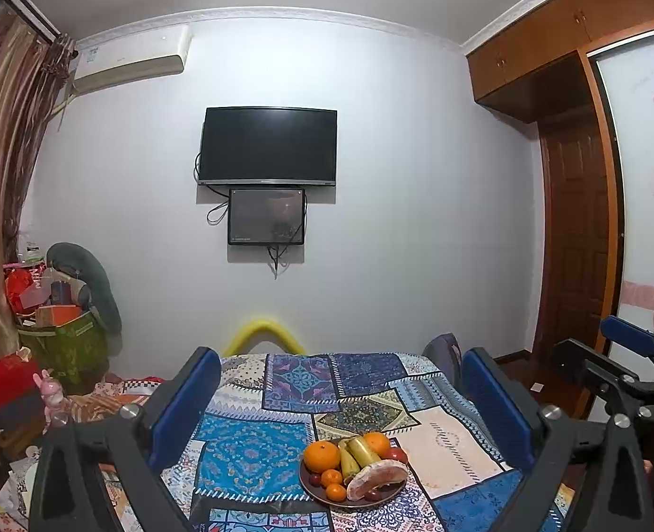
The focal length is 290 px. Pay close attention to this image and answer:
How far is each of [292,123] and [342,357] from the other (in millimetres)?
1205

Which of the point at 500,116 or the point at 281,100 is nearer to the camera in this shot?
the point at 281,100

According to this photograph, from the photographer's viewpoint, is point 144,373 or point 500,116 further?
point 500,116

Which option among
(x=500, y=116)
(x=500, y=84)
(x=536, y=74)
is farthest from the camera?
(x=500, y=116)

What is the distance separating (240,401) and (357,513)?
1.373 ft

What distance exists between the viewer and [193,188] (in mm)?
1431

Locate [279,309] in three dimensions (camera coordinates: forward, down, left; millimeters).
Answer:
(1583, 238, 265)

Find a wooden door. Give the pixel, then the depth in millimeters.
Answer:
(578, 255), 1506 millimeters

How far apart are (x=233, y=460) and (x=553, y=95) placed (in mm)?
2413

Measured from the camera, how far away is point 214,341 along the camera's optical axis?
1.523 metres

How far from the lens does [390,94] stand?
5.197ft

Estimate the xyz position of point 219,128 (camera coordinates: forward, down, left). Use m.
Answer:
(1.354, -0.726, 0.582)

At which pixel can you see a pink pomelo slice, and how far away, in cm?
(376, 476), 37.7 cm

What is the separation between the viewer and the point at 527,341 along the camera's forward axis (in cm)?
200.5

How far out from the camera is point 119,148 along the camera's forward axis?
1.304m

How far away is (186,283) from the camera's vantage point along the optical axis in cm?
146.8

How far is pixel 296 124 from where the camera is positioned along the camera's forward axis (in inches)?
56.48

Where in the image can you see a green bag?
(68,345)

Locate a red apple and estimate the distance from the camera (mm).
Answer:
(394,454), 430 mm

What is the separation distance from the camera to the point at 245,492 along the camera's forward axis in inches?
14.66

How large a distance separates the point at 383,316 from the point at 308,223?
70.5cm

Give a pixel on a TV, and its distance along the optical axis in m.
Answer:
(267,147), 1.417 m

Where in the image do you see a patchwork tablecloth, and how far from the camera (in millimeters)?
[250, 453], 478 millimeters
